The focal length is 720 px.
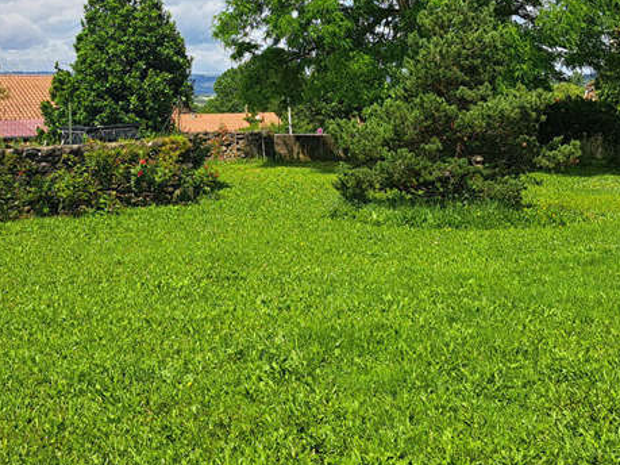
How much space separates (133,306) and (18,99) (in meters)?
50.3

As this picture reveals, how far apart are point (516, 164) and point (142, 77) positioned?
3612 centimetres

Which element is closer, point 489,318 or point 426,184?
point 489,318

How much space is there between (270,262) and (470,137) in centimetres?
506

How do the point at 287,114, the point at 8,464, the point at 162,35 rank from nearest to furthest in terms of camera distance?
the point at 8,464
the point at 162,35
the point at 287,114

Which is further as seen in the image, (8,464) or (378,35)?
(378,35)

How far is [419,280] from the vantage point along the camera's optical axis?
8.20 metres

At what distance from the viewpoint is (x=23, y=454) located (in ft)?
13.5

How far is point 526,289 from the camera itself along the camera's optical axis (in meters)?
7.82

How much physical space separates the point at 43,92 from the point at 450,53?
49.7 metres

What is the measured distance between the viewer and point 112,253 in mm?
9735

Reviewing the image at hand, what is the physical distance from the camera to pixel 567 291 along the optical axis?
7747 millimetres

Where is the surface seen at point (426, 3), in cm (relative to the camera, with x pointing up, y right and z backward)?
(657, 330, -2057)

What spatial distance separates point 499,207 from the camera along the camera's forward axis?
40.4 feet

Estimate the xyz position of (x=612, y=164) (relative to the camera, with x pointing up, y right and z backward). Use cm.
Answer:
(232, 929, -2434)

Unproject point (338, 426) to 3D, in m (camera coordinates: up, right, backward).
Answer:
(-1.13, 0.14, -4.64)

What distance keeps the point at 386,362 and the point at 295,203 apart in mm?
9222

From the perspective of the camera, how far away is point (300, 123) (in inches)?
2302

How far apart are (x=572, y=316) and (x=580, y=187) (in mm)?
12326

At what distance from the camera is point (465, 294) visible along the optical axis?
25.2ft

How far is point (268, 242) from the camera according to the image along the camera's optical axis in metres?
10.5

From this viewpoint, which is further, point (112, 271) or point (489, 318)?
point (112, 271)

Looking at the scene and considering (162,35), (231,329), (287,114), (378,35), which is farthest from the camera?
(287,114)
